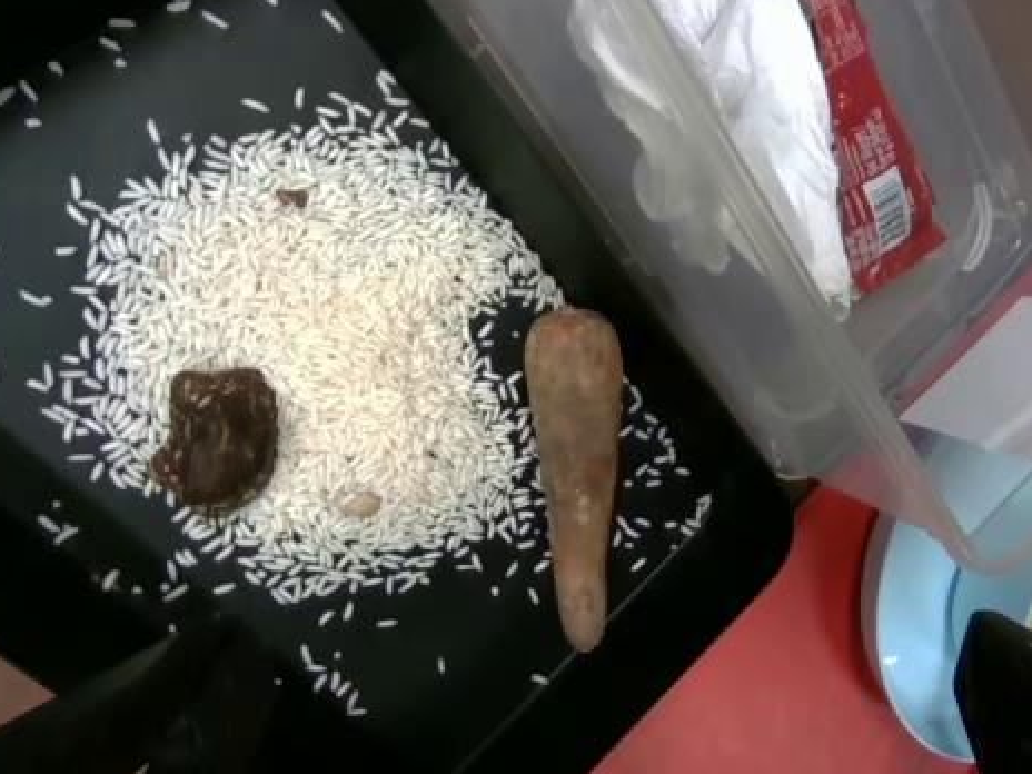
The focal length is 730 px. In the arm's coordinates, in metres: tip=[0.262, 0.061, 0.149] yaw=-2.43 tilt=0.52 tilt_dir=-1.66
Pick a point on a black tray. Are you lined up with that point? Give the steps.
Black tray: pixel (12, 125)
Spot straight below the gripper: (429, 446)
Offset right in the picture ≈ -0.109 m
Offset up in the picture ≈ 0.093 m
Picture right, in the arm's axes = (cos(yaw), sin(yaw)) = (cos(-2.43), sin(-2.43)) = (-0.757, -0.653)
Picture up, in the arm's axes = (-sin(yaw), cos(yaw)) = (0.653, -0.757)
Move = offset right · picture right + offset up · picture up = -0.109 · (-0.757, -0.653) + 0.093 · (0.653, -0.757) = (0.143, 0.001) m
Target = tip + move = (0.262, 0.061) + (0.143, 0.001) = (0.405, 0.062) m
Length of the move = √(0.143² + 0.001²) = 0.143 m
Lined up (within 0.02 m)? 0.143 ≥ 0.02, so no
